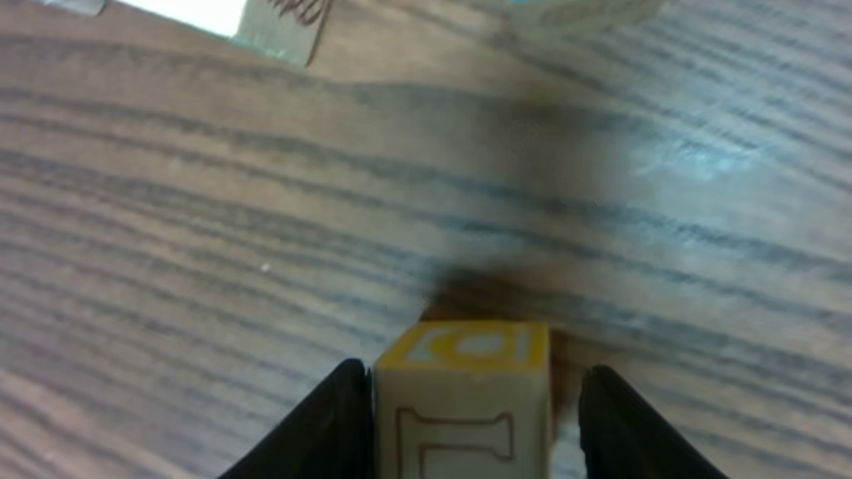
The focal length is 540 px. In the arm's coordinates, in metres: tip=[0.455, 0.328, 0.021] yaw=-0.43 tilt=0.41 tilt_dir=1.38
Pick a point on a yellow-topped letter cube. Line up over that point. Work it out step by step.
Yellow-topped letter cube: pixel (462, 354)
Going straight down, the gripper lands at: (487, 391)
Gap right in the image ≈ -0.004 m
Gap up in the image ≈ 0.007 m
Image right, in the arm's axes = (cos(yaw), sin(yaw)) = (cos(-0.43), sin(-0.43)) = (0.909, -0.417)
Image up, in the arm's axes = (-sin(yaw), cos(yaw)) = (0.417, 0.909)
Move = gap right × image right + gap up × image up = -0.004 × (0.909, -0.417) + 0.007 × (0.417, 0.909) = (-0.001, 0.008) m
Goal = tip + move = (0.455, 0.328) + (-0.001, 0.008) = (0.454, 0.336) m
Distance to move = √((-0.001)² + 0.008²) = 0.008 m
Lined up before moving (within 0.02 m)? 0.008 < 0.02, so yes
